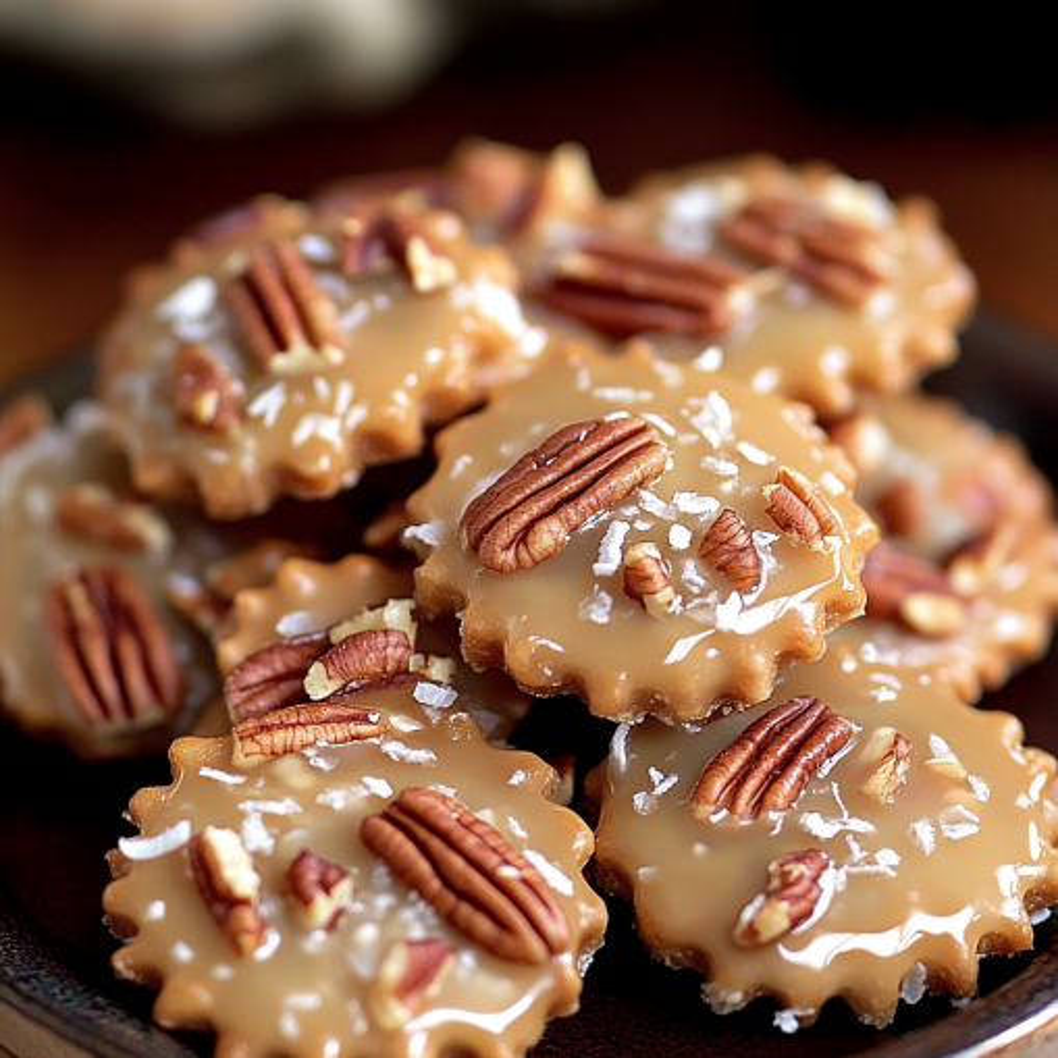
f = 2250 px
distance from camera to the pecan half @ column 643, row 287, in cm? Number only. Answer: 35.4
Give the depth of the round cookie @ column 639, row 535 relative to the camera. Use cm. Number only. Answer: 30.4
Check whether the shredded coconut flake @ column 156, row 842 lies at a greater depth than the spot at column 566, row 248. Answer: no
